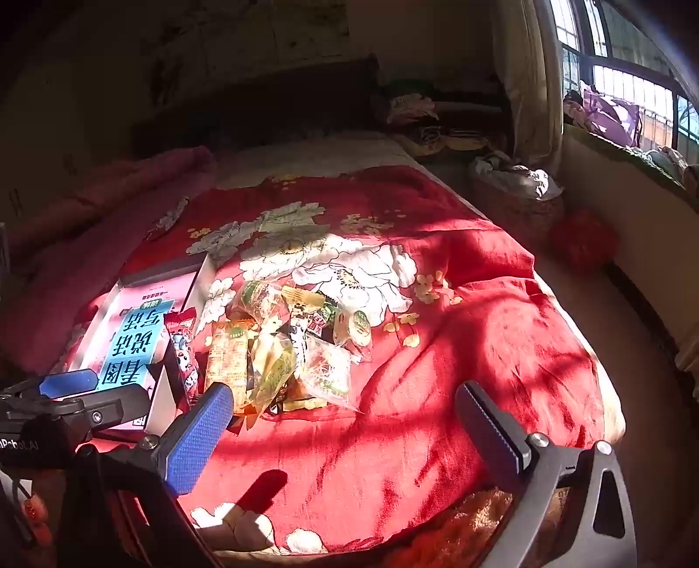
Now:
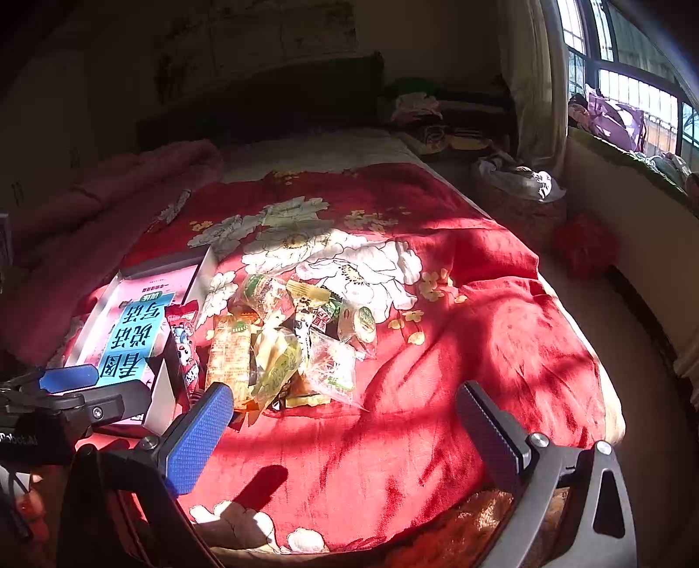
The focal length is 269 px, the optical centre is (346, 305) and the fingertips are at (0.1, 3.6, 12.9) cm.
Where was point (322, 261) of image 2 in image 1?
[318, 266]
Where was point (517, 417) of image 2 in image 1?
[515, 417]
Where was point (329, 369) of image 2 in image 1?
[324, 373]
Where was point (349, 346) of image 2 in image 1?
[344, 349]
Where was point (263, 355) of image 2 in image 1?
[260, 360]
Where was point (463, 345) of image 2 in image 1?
[459, 347]
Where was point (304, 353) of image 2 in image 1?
[300, 357]
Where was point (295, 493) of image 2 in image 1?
[293, 495]
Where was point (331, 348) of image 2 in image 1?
[326, 352]
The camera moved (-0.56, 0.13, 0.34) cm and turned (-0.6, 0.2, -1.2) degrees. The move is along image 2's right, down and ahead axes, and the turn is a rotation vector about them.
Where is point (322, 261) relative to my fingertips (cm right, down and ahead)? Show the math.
Match in image 1: (318, 266)
Lens distortion: small
Without the rotation = (318, 266) rotated by (0.6, -0.2, 1.2) degrees = (318, 263)
Shift in x = 318 - 322 = -4 px, too small to triangulate
Depth by eye ≈ 32.6 cm
Right of the camera ≈ -2.9 cm
Down from the camera ≈ -5.5 cm
From the fingertips = (right, down, depth) - fingertips = (-2.9, -5.5, 32.6) - (0.1, 3.6, 12.9) = (-3.0, -9.1, 19.7) cm
Between the fingers? no
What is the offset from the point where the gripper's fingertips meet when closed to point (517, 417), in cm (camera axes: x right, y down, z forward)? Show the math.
Match in image 1: (515, 417)
Lens distortion: too large to triangulate
Depth by eye ≈ 17.2 cm
Right of the camera ≈ 13.9 cm
Down from the camera ≈ 9.1 cm
From the fingertips = (right, down, depth) - fingertips = (13.9, 9.1, 17.2) - (0.1, 3.6, 12.9) = (13.8, 5.5, 4.3) cm
Between the fingers? no
